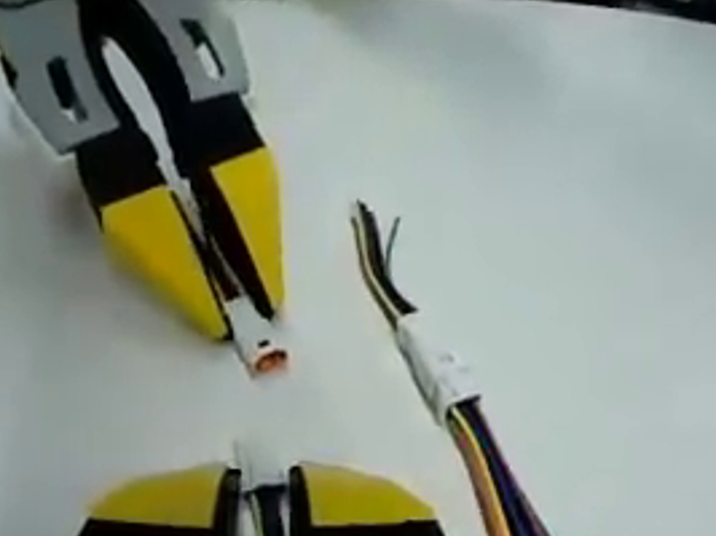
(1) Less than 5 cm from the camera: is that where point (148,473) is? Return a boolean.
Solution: False
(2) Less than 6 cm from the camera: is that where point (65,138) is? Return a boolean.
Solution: False
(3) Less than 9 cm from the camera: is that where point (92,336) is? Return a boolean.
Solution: False
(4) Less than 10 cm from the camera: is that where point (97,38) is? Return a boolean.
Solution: False
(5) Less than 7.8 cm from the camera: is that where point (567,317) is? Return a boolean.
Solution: False
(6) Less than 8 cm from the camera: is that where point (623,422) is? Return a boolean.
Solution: False
